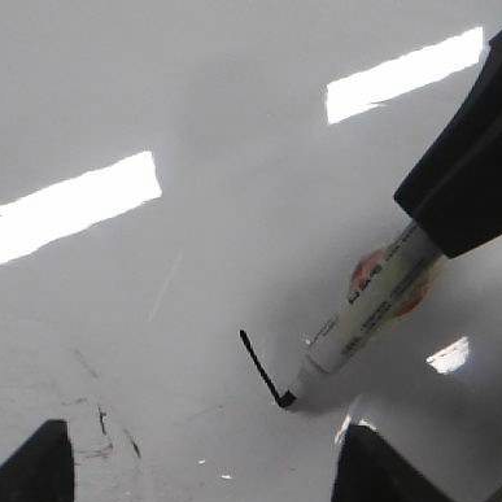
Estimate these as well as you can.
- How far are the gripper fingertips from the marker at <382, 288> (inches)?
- ~5.3 inches
